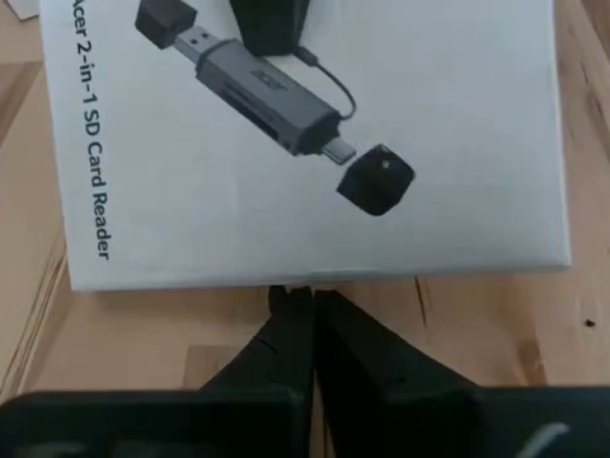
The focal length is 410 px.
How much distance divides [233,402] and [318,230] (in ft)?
0.174

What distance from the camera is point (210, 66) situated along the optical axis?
0.083 meters

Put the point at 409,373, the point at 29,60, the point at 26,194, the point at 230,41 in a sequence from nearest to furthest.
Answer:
the point at 409,373 → the point at 230,41 → the point at 26,194 → the point at 29,60

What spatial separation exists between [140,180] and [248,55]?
34mm

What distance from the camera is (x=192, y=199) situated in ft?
0.278

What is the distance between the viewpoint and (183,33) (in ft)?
0.271

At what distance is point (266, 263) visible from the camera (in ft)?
0.278

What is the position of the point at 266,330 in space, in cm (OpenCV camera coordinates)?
(-0.7, 1.9, 7.8)

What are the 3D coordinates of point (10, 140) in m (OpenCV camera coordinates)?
(-0.098, -0.029, 0.130)

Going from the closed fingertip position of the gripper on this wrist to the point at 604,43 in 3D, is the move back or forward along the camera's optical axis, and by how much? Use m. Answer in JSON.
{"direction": "forward", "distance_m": 0.030}

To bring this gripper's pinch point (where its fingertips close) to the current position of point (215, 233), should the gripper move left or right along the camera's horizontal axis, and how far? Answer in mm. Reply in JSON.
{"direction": "left", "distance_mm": 22}

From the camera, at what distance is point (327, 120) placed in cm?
8.3

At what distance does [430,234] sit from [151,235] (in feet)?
0.188

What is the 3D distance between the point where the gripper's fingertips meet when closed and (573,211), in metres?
0.071

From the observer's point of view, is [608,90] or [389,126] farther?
[608,90]

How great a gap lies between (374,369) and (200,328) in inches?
1.88

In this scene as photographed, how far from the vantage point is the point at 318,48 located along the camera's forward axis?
0.082 metres

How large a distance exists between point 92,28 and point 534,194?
9.6 centimetres

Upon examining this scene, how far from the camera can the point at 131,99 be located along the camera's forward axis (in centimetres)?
8.4

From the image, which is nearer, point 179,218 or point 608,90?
point 179,218

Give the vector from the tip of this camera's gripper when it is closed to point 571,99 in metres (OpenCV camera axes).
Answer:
(0.077, -0.058, 0.019)

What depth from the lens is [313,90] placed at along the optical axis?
0.083m

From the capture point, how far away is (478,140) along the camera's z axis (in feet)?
0.273

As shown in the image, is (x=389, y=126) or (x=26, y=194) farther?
(x=26, y=194)

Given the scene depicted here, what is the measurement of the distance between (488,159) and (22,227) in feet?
0.404

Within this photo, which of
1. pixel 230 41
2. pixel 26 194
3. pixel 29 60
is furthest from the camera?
pixel 29 60

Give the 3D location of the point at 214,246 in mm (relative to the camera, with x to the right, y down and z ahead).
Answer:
(-19, 4, 85)
